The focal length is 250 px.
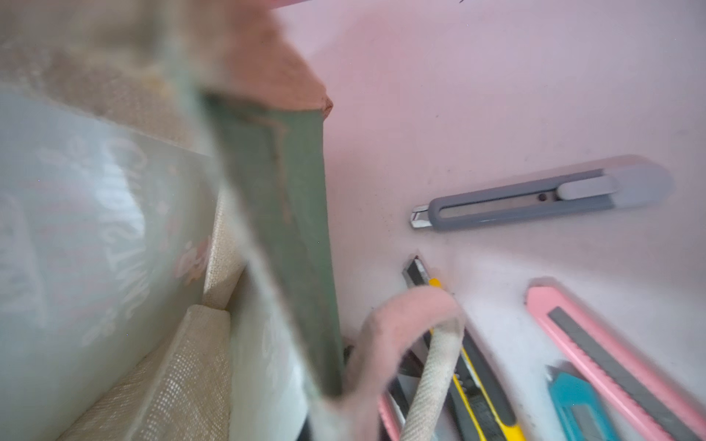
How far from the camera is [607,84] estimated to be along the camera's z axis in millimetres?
199

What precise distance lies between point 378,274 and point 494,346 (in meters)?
0.10

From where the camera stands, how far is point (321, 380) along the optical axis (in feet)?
0.22

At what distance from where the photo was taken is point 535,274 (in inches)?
7.44

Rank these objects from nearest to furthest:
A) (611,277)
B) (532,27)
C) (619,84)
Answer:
(611,277) < (619,84) < (532,27)

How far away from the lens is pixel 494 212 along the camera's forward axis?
7.83 inches

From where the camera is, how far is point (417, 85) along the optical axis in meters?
0.27

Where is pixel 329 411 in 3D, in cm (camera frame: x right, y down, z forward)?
(-0.3, 4.6, 6.4)

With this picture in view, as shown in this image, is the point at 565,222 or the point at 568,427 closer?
the point at 568,427

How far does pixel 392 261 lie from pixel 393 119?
142mm

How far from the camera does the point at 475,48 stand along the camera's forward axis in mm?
250

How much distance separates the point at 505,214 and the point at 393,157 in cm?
11.3

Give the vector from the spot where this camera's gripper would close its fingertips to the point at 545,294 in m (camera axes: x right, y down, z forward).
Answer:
(0.145, -0.001, 0.082)

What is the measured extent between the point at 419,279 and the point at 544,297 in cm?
8.7

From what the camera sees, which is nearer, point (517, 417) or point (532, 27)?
point (517, 417)

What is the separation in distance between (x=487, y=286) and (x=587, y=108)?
157 mm

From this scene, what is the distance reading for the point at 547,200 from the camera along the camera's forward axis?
0.19 m

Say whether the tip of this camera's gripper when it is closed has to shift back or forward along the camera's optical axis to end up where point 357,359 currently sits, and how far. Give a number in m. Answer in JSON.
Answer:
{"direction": "back", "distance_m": 0.020}

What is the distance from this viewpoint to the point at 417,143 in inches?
9.83

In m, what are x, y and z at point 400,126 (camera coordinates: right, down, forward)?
(0.062, -0.093, 0.262)

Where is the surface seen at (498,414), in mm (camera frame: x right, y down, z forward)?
(105, 123, 167)

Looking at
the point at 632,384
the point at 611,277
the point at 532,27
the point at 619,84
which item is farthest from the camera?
the point at 532,27

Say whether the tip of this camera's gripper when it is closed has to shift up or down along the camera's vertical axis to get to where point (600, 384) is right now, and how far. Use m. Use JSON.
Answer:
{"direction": "down", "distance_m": 0.046}

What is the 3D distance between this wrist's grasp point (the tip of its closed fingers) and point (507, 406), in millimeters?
148

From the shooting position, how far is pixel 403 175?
0.813 ft

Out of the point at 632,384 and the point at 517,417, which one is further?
the point at 517,417

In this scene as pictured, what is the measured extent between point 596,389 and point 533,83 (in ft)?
0.73
